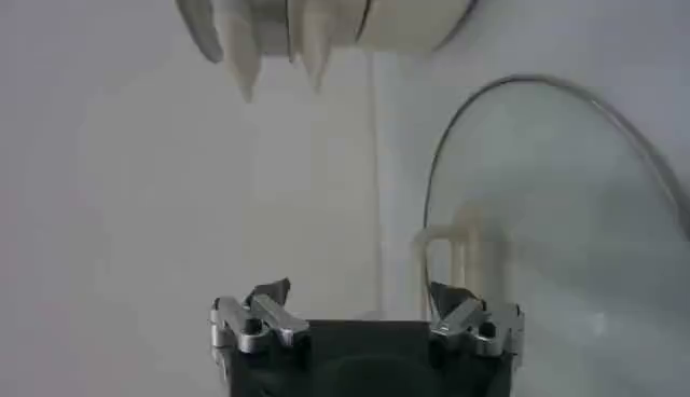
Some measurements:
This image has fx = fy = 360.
Of the spot at (x=329, y=18) and the spot at (x=195, y=332), which lies nearer to the camera? The spot at (x=329, y=18)
Is the camera closer to the spot at (x=676, y=134) than to the spot at (x=133, y=173)? Reply YES or NO. YES
Can you tell how far the spot at (x=179, y=141) is from the camera? Around 0.592 meters
How far is the spot at (x=253, y=228) from me, looking through this camera? Around 0.615 meters
How far does the spot at (x=329, y=18) sit from the spot at (x=179, y=141)? Around 0.434 meters
In this picture, how far from the camera is the spot at (x=125, y=23)? Around 0.549 meters
